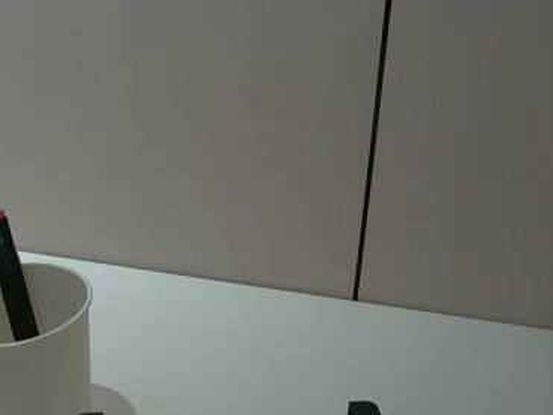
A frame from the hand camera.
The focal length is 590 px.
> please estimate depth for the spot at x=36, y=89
512 mm
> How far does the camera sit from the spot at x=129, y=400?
407 mm
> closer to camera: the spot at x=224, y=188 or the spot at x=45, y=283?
the spot at x=45, y=283
